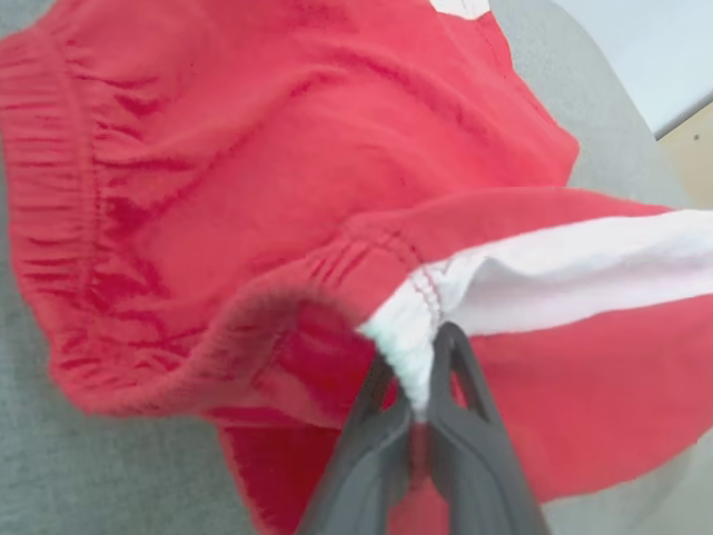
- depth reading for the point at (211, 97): 0.191 m
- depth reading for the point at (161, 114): 0.175 m
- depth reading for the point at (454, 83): 0.288 m
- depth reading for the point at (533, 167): 0.287 m
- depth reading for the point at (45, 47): 0.158 m
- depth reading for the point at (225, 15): 0.202 m
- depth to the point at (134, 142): 0.162 m
